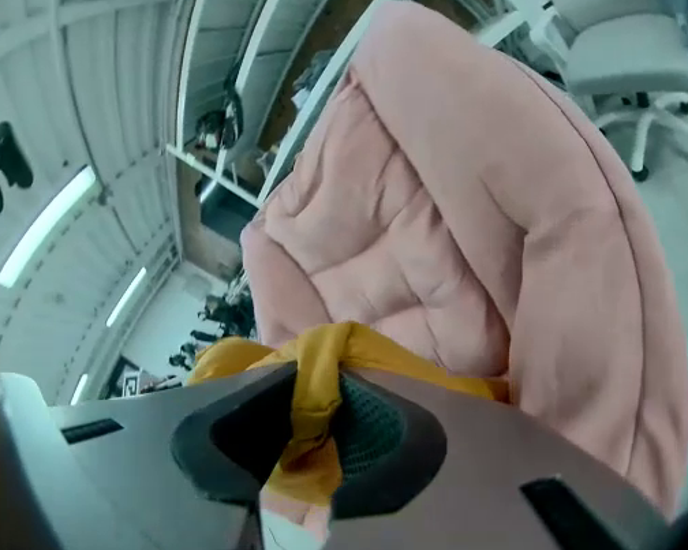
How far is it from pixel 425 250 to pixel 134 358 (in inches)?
261.02

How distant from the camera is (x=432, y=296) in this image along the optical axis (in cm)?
32.2

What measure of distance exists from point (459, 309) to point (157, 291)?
6467 mm

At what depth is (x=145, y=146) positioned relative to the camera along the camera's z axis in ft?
5.569

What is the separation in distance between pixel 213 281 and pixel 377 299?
597.1 centimetres

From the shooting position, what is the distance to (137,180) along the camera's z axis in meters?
1.782

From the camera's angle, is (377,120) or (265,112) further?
(265,112)

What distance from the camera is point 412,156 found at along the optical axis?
240 millimetres

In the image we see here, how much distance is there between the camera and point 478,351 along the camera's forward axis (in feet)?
0.894

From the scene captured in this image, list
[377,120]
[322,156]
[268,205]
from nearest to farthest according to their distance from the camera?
[377,120], [322,156], [268,205]

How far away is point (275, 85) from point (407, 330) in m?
1.869

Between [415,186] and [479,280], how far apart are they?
0.157 metres

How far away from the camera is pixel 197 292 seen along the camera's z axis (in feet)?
15.750

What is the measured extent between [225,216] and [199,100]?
54.14 inches

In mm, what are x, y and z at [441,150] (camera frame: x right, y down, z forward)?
(106, -129, 190)

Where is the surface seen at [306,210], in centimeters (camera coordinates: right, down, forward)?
(-7.2, -12.5, 38.4)

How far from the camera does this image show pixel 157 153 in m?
1.921

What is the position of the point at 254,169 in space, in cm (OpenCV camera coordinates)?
(-96.1, -116.0, 196.5)

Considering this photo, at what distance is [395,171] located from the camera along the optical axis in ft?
0.924

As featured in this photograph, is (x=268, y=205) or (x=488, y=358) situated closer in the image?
(x=488, y=358)

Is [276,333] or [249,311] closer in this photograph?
[276,333]

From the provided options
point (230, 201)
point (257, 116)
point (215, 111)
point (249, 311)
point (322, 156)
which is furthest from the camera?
point (249, 311)

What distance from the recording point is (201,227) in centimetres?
335.8
